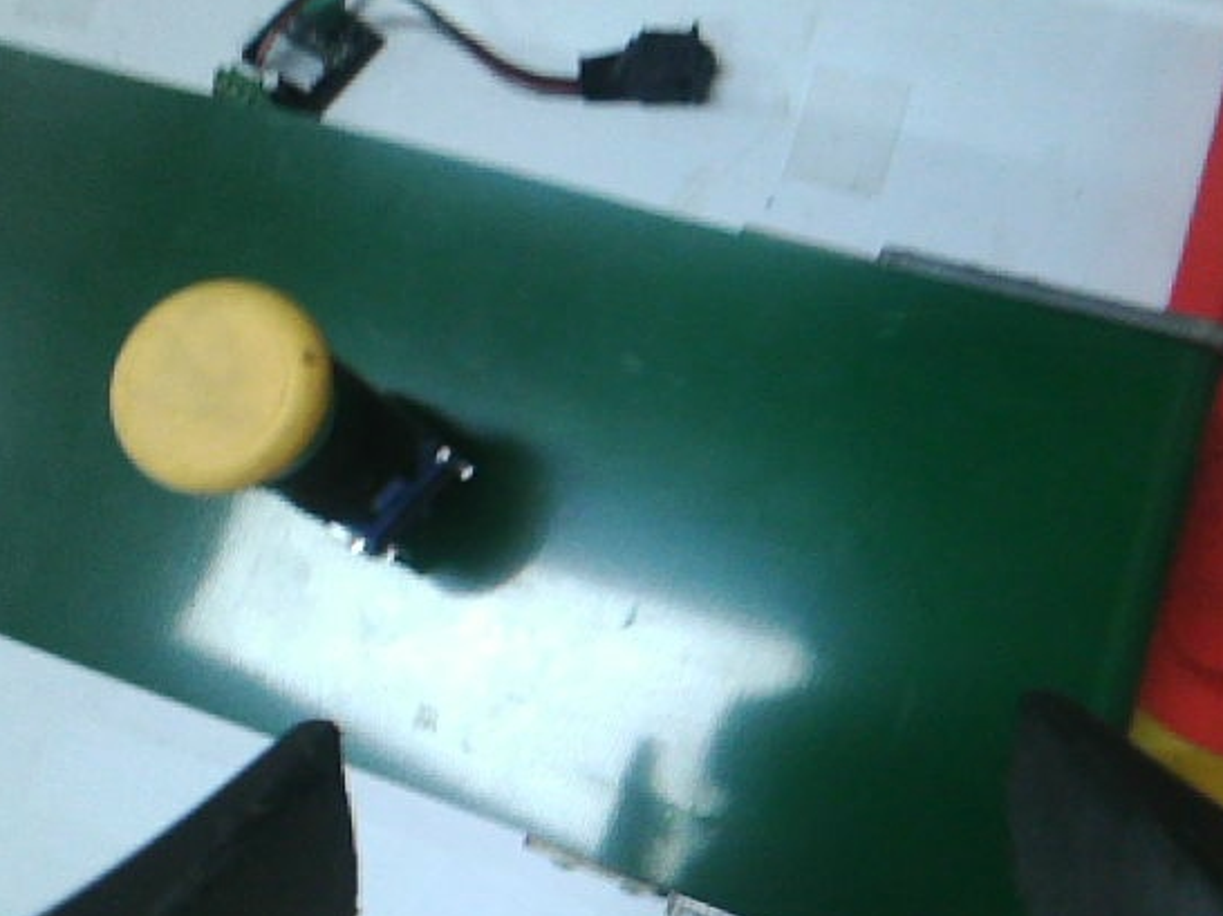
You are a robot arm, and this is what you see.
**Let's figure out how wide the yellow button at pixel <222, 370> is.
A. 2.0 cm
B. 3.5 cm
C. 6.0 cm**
B

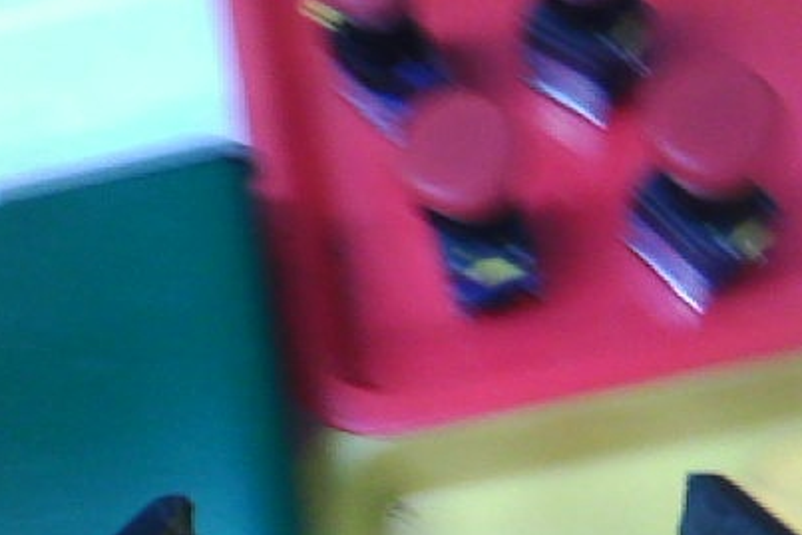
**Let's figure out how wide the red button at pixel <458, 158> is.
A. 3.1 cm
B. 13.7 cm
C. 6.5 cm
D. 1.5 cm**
A

